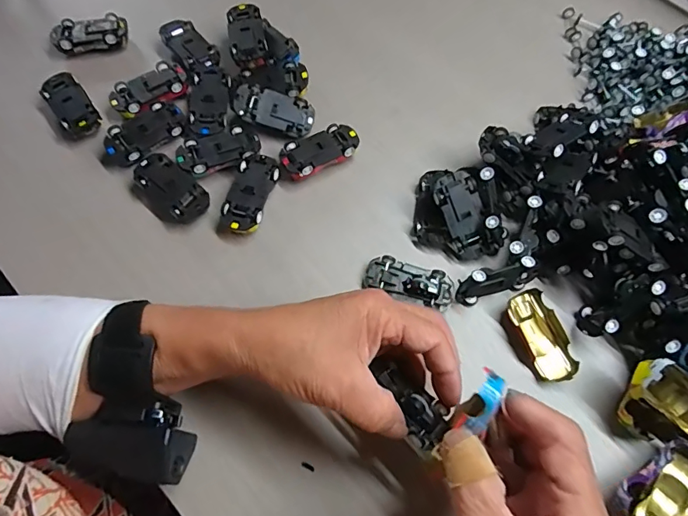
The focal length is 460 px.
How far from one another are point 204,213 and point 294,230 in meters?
0.071

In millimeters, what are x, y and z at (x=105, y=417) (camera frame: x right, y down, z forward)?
(-140, 94, 271)

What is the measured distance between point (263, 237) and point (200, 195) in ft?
0.186

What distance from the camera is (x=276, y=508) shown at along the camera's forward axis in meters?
0.285

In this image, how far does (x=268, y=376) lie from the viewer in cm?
24.3

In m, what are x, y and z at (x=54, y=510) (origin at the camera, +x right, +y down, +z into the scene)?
(-0.150, 0.131, 0.238)

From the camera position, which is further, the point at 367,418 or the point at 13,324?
the point at 13,324

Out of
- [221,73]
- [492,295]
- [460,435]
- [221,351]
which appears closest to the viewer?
[460,435]

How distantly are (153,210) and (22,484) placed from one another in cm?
19.6

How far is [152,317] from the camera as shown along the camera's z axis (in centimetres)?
26.2

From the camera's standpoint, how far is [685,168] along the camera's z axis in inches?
12.50

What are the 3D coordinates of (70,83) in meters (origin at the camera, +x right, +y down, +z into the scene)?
(-0.226, -0.144, 0.380)

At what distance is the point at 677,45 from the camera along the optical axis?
0.410 m

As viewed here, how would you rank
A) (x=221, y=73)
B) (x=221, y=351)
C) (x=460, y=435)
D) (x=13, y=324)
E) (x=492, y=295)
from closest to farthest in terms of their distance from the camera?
(x=460, y=435) < (x=221, y=351) < (x=13, y=324) < (x=492, y=295) < (x=221, y=73)

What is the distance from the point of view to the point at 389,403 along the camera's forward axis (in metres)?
0.249

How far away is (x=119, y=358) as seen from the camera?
25.3cm

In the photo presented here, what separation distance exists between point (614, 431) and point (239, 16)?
0.435 meters

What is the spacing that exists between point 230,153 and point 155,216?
3.05 inches

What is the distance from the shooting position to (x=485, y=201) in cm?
34.5

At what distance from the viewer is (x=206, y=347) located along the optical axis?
0.250 meters

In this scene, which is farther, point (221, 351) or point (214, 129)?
point (214, 129)

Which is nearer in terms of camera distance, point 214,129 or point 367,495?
point 367,495
